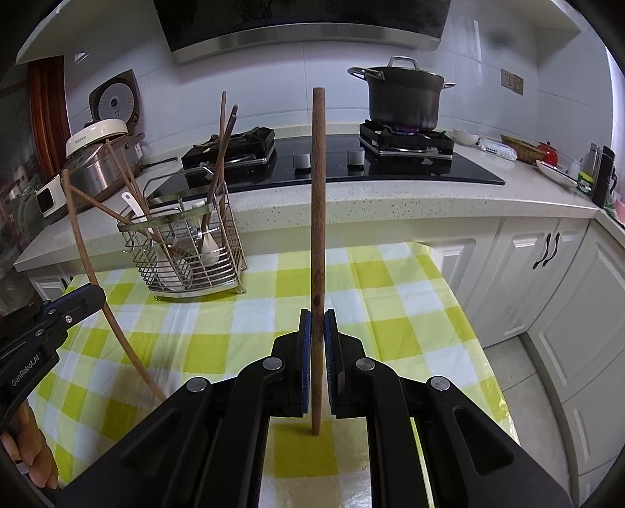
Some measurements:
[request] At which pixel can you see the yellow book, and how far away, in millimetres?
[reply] not in the image
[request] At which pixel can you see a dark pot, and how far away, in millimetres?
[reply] 402,98, 439 mm
